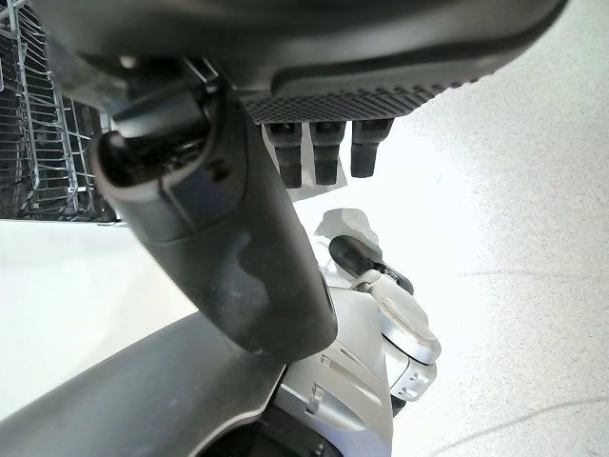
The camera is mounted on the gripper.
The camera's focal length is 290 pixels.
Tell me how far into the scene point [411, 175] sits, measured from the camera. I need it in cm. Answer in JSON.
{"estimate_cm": 62}

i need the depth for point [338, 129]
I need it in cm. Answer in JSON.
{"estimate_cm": 14}

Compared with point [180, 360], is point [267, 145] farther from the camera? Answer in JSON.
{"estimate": true}

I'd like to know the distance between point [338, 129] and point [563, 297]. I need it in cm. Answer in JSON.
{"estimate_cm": 65}

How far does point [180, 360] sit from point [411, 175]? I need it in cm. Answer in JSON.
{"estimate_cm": 62}

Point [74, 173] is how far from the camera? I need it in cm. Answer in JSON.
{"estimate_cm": 48}

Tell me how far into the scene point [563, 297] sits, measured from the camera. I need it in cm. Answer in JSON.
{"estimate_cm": 55}

